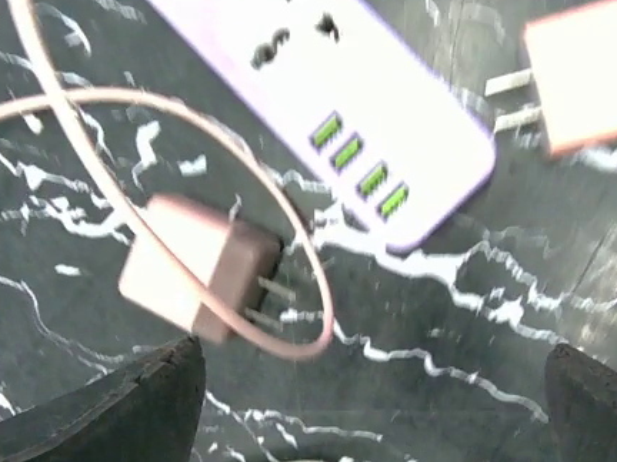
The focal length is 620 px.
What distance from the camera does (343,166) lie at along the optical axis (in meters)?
0.203

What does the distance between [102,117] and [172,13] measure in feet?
0.202

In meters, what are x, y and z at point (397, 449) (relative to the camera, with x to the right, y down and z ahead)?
(0.036, 0.087, 0.236)

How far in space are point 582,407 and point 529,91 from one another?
0.135m

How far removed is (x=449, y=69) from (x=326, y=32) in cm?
4.9

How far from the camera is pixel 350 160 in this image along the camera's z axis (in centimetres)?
20.2

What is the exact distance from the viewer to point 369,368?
0.237 meters

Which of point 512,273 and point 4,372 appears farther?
point 4,372

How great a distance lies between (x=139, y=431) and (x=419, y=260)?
0.140m

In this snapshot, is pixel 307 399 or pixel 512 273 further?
pixel 307 399

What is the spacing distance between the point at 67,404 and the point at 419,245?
15.1 cm

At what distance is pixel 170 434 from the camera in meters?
0.128

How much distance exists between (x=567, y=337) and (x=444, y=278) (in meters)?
0.051

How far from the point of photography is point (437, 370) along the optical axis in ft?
0.757

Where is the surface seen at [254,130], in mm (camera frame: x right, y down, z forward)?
(-19, -37, 241)

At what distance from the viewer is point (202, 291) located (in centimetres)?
21.3

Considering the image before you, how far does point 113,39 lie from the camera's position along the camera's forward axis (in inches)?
9.87

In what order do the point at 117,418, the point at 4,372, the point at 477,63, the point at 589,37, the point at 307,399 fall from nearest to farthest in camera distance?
the point at 117,418 → the point at 589,37 → the point at 477,63 → the point at 307,399 → the point at 4,372

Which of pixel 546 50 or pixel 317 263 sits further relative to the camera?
pixel 317 263

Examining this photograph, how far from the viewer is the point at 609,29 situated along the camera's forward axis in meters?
0.186

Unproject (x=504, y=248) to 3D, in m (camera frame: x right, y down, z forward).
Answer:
(0.073, 0.007, 0.222)

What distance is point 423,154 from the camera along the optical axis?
0.197m

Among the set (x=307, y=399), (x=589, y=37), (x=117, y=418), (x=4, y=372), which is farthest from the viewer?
(x=4, y=372)
